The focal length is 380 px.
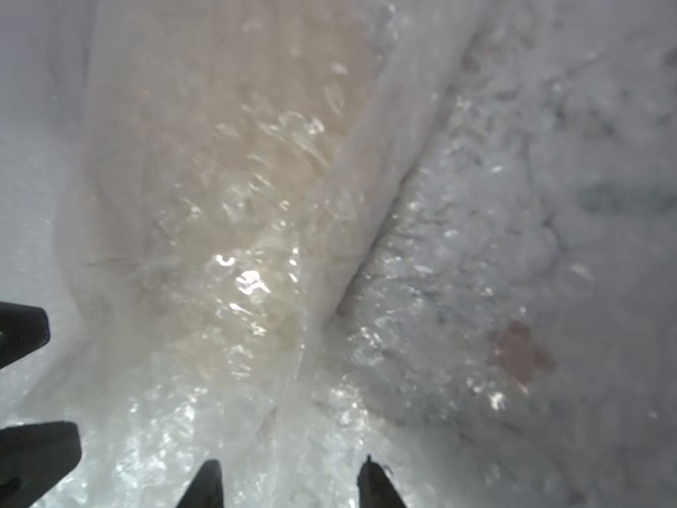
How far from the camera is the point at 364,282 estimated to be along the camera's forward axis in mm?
120

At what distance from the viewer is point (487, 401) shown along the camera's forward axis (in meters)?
0.10

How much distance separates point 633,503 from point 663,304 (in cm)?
4.1

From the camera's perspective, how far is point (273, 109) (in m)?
0.13

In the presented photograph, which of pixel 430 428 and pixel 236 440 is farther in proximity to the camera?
pixel 236 440

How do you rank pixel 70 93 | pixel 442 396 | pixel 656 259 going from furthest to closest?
pixel 70 93 → pixel 442 396 → pixel 656 259

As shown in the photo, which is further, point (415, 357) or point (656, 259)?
point (415, 357)

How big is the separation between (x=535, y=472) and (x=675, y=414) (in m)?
0.03

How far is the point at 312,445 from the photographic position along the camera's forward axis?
0.13m

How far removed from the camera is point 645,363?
88 millimetres

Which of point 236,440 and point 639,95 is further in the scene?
point 236,440

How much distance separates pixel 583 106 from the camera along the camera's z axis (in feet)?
0.30

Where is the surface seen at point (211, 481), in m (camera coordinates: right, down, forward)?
(-0.029, 0.048, 0.080)

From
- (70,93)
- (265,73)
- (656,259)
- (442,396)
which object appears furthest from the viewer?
(70,93)

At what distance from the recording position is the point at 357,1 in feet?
0.39

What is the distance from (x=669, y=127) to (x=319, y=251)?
8.6 cm

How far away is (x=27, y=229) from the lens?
0.26 meters

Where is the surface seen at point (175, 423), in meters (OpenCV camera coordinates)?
(-0.079, 0.076, 0.170)

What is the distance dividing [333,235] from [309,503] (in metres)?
0.09

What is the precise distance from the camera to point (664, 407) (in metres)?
0.09

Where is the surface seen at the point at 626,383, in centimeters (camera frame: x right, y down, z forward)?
(6.1, 2.6, 8.9)

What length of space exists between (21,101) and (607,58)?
337 millimetres

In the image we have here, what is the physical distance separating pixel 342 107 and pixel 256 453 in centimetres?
12.4
